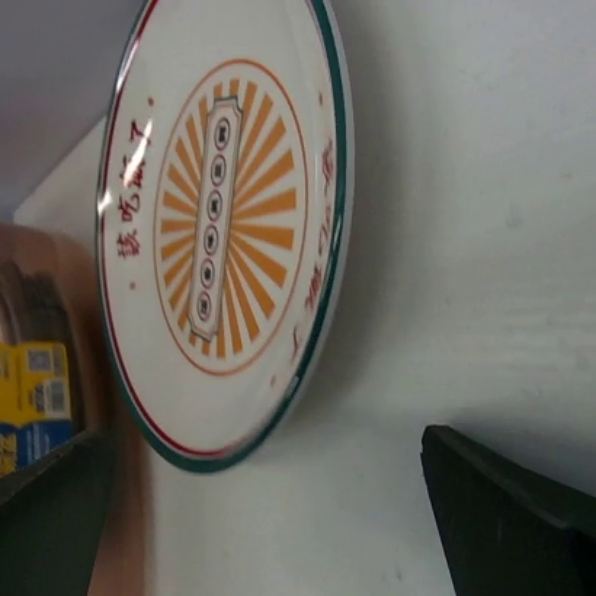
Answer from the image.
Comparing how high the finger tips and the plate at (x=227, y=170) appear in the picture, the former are lower.
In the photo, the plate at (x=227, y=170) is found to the left of the gripper.
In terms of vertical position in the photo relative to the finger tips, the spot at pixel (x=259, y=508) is further down.
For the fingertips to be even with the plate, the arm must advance 12.9 cm.
